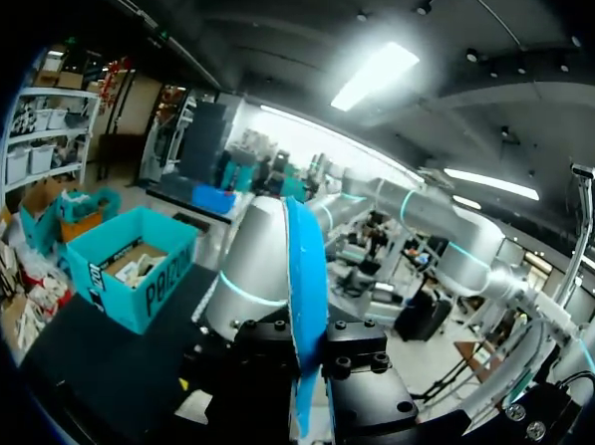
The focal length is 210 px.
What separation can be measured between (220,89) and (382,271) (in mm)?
4679

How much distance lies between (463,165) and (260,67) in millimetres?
4830

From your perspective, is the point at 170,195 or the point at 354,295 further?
the point at 354,295

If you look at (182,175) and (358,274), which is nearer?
(182,175)

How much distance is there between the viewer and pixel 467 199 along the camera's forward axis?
4.583 m

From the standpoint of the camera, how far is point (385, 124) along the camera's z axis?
398.2 cm

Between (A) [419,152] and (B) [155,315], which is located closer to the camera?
(B) [155,315]

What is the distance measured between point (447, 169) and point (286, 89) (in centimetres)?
409.4

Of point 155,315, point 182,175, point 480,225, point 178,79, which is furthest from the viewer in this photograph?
point 178,79

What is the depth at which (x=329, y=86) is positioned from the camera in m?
3.270

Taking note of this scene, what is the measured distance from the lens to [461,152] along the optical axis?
10.080ft

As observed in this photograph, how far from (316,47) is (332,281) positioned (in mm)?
3241

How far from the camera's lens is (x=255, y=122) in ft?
14.366

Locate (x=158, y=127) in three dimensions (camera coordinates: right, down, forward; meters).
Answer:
(-2.572, -1.744, 2.974)

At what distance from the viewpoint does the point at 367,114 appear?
3697 mm

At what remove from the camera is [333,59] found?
237.0 cm

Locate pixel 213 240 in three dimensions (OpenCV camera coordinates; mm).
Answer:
(-614, 128, 1456)

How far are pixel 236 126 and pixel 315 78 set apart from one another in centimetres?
213.8

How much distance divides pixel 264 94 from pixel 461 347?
5194mm

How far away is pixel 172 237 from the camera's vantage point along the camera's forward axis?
705 mm

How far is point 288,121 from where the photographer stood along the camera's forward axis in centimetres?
440.6

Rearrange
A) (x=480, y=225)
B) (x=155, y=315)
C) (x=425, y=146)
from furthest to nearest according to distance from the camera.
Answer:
(x=425, y=146)
(x=155, y=315)
(x=480, y=225)

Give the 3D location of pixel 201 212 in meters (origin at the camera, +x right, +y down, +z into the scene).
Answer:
(-0.683, -0.074, 1.396)
